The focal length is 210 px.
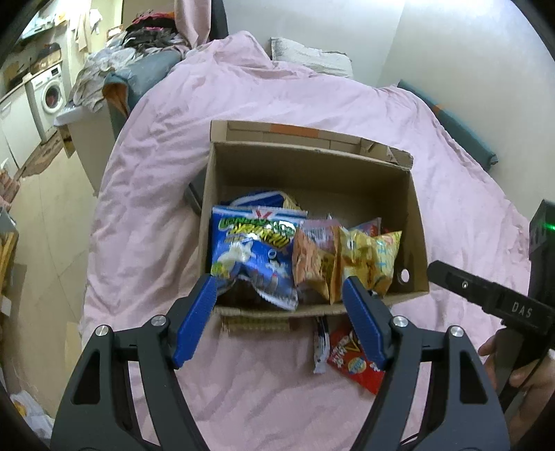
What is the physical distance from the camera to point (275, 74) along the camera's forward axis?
79.9cm

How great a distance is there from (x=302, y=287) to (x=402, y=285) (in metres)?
0.187

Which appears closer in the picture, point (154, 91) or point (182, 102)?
point (154, 91)

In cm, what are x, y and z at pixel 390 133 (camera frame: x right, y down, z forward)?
(41.1, -32.9, 66.6)

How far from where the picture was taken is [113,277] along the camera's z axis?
0.233 m

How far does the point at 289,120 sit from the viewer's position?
58.0cm

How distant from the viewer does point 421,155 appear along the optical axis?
0.620 m

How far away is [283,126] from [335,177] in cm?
17.1

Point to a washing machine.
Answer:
(49, 94)

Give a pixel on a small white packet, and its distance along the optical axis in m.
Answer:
(321, 350), 0.221 m

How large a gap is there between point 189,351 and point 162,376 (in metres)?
0.024

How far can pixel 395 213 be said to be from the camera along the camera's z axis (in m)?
0.303

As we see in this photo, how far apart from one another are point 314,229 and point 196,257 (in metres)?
0.168

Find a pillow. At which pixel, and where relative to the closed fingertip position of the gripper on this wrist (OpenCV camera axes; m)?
(309, 56), offset (0.211, -1.193, 1.014)

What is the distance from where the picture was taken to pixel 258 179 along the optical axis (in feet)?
0.999

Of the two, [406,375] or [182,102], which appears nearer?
[406,375]

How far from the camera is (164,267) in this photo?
0.264m

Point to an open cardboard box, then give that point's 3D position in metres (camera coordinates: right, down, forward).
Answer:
[312, 167], at (0.045, -0.074, 0.274)

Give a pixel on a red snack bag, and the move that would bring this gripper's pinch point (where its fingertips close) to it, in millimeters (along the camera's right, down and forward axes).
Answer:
[354, 361], offset (97, 142, 89)

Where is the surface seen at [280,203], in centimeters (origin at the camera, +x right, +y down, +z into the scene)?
(0.2, -2.5, 27.4)

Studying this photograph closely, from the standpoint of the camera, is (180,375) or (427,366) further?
(427,366)

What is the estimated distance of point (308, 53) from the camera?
1.146 metres
